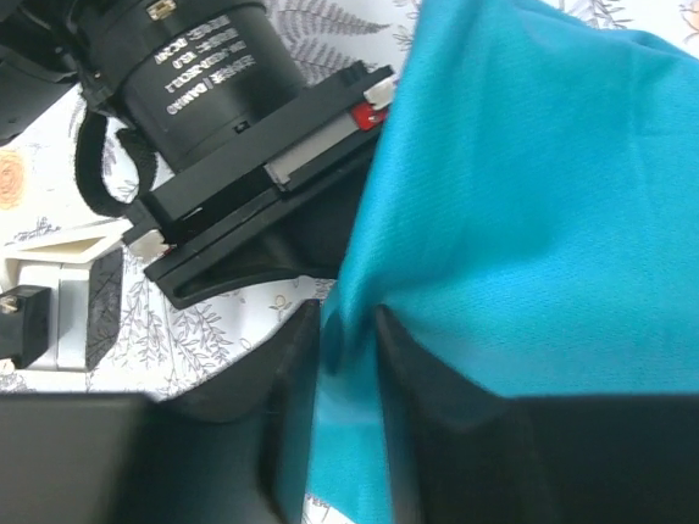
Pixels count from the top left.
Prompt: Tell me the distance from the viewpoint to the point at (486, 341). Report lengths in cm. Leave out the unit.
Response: 16.2

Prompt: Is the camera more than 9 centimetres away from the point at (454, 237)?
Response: yep

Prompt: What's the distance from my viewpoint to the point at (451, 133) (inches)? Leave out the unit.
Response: 5.8

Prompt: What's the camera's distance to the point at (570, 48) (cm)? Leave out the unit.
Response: 15.8

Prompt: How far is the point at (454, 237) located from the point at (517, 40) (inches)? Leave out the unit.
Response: 2.6

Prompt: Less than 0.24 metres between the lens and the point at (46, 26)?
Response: yep

